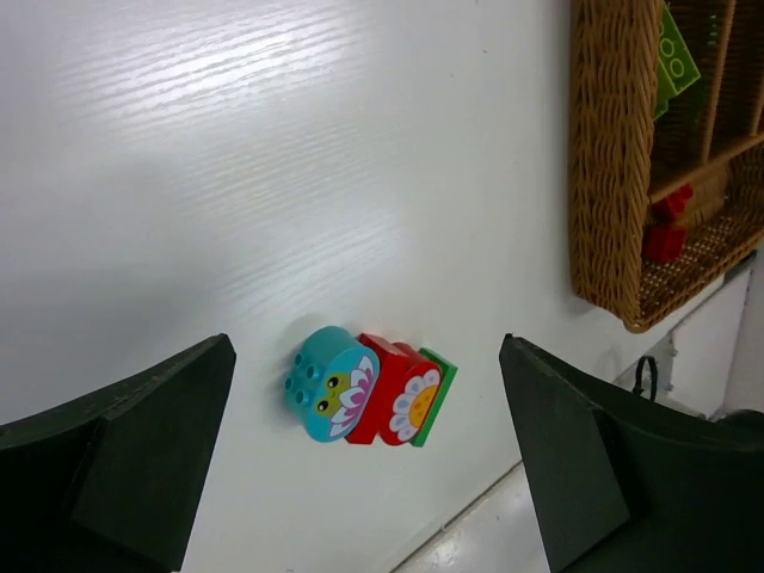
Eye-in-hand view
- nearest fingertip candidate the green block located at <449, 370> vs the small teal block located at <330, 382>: the small teal block
